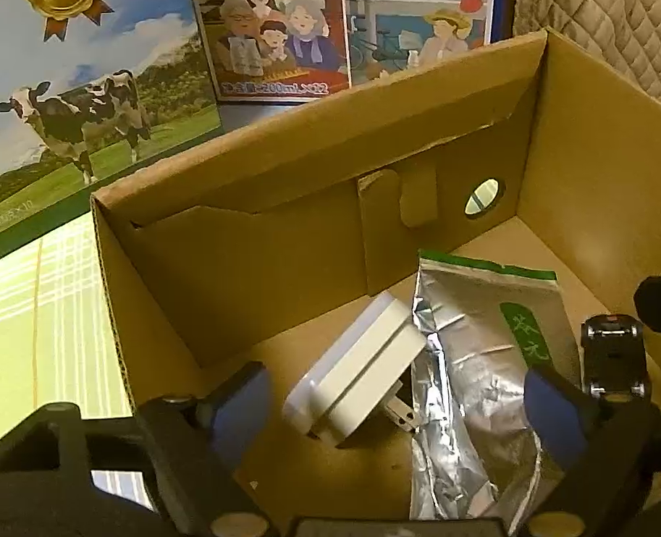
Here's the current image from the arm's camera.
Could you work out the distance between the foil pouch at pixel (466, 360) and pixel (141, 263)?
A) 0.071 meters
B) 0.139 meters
B

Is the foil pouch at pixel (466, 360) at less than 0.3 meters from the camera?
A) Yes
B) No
A

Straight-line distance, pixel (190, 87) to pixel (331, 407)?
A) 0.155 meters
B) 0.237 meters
B

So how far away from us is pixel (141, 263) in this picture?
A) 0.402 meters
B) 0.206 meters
B

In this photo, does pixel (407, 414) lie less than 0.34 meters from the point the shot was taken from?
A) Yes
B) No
A

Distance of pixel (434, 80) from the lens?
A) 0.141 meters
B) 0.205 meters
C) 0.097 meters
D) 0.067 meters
B

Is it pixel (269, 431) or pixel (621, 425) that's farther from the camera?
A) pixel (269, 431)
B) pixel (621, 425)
A

